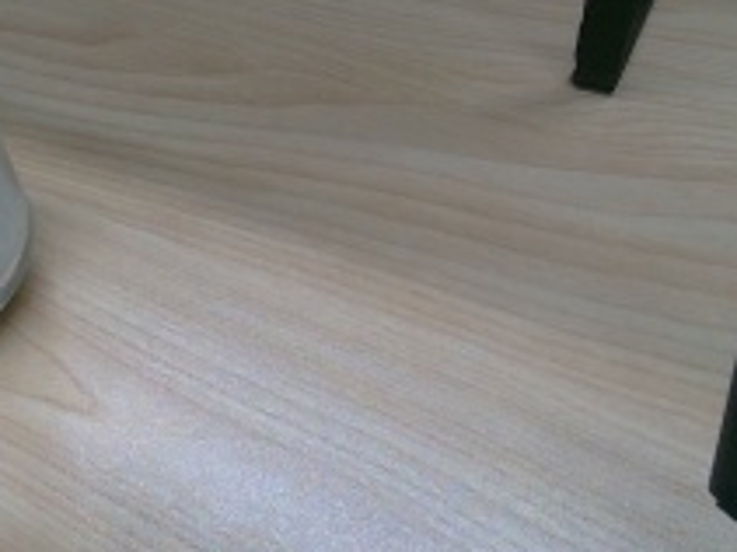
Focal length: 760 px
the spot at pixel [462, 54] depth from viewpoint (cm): 23.4
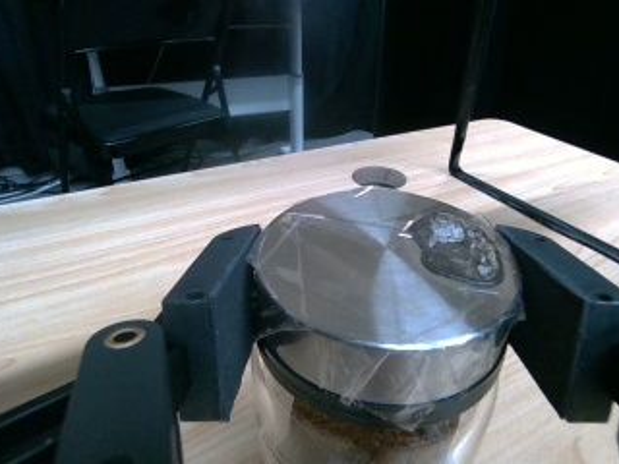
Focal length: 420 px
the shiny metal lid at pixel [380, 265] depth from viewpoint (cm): 8.2
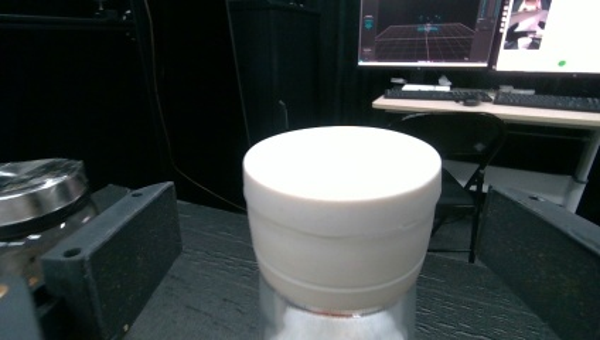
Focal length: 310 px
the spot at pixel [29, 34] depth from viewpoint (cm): 94.9
